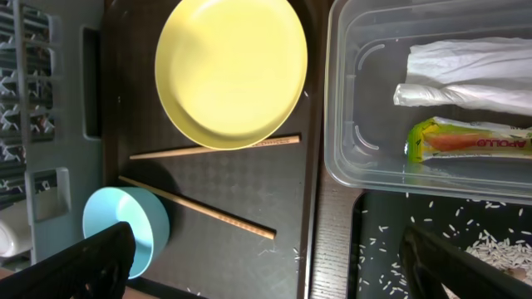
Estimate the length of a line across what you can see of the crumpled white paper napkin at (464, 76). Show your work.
Physical size ≈ 5.5 cm
Edge pixels: (462, 107), (467, 40)
Size in the image = √((467 - 462)² + (107 - 40)²) = 67 px
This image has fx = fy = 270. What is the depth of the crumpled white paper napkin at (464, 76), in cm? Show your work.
Depth = focal length · physical size / size in the image = 270 · 5.5 / 67 = 22.2 cm
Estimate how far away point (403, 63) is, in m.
0.252
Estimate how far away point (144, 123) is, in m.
0.365
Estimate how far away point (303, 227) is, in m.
0.301
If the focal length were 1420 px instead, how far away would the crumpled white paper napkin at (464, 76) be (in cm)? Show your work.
Depth = focal length · physical size / size in the image = 1420 · 5.5 / 67 = 116.6 cm
